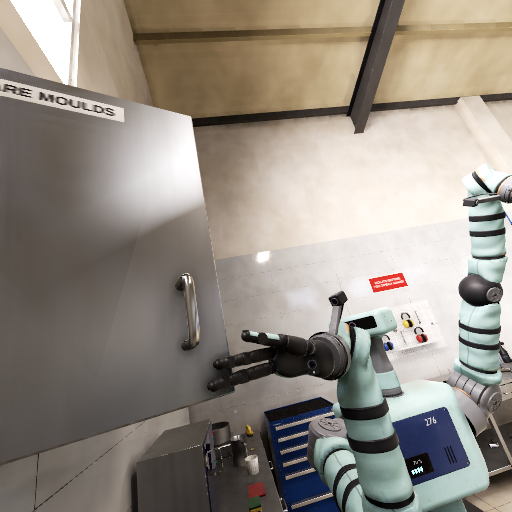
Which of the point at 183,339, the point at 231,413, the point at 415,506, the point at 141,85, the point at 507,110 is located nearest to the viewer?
the point at 183,339

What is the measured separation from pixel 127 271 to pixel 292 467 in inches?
108.55

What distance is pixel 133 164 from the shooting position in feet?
1.122

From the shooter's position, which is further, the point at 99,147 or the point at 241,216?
the point at 241,216

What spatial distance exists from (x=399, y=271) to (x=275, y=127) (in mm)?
3091

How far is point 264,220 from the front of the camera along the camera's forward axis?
3667 mm

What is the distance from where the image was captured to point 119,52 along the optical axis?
238.2cm

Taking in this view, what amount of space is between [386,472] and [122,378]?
0.359 m

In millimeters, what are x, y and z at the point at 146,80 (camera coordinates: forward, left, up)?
(3600, 1583, 2536)

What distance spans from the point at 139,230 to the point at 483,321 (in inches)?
33.42

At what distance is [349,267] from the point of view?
3.507 m

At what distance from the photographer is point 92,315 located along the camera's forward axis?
253 mm

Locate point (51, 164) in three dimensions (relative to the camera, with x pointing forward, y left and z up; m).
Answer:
(0.293, 0.241, 0.108)

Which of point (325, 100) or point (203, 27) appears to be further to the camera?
point (325, 100)

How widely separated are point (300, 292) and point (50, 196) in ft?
10.497

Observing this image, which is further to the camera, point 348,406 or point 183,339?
point 348,406

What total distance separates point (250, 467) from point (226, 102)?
461.9cm

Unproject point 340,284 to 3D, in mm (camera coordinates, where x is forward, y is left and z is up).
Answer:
(3408, -1156, -390)

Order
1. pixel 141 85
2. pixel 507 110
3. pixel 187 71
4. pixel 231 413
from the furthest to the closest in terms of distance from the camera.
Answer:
pixel 507 110
pixel 187 71
pixel 141 85
pixel 231 413

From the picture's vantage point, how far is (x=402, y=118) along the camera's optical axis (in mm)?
4675

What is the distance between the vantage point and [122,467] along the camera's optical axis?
116.6 centimetres

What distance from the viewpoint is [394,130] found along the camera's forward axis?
4546mm

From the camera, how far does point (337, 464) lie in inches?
20.57
